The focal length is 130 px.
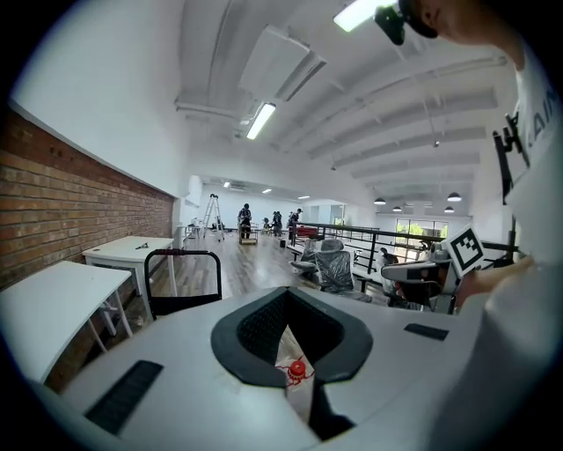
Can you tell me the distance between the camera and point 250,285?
1.96 m

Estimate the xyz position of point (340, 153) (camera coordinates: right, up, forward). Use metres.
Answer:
(2.014, 2.508, 4.206)

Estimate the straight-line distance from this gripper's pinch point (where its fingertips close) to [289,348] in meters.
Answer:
1.28

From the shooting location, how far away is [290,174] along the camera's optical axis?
4345 mm

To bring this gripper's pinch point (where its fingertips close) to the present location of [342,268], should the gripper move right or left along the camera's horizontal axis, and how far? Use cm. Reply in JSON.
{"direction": "right", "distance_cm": 79.3}

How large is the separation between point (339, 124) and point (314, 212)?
11.008 feet

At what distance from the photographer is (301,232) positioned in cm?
478.5

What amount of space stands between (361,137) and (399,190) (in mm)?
3465

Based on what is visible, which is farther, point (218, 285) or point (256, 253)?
point (256, 253)

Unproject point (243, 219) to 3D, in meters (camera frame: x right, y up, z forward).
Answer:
(-1.539, 0.167, 4.879)

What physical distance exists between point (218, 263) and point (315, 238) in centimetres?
240.1

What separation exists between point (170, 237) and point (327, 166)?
568.7cm

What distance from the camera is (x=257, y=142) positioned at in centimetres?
374.1

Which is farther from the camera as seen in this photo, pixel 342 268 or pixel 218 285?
pixel 342 268

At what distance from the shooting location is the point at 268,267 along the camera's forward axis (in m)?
2.85

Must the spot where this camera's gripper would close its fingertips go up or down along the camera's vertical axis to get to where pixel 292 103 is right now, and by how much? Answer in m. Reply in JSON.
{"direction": "up", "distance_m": 2.516}

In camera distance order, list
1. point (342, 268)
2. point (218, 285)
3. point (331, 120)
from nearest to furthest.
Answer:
point (218, 285), point (342, 268), point (331, 120)

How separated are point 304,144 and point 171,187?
12.713ft

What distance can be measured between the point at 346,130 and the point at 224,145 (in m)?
3.42

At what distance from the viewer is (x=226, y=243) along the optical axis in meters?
4.62

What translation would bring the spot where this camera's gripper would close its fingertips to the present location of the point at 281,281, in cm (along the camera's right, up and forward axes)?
(-6.2, -94.5, 210.2)

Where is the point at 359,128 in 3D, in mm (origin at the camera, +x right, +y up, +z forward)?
(1980, 2534, 2786)

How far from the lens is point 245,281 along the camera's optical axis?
2.08 m

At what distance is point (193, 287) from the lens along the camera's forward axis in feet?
5.29

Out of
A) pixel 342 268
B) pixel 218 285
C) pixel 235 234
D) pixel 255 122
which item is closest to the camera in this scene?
pixel 218 285

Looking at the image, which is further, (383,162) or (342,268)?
(383,162)

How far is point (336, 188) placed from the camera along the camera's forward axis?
5072 millimetres
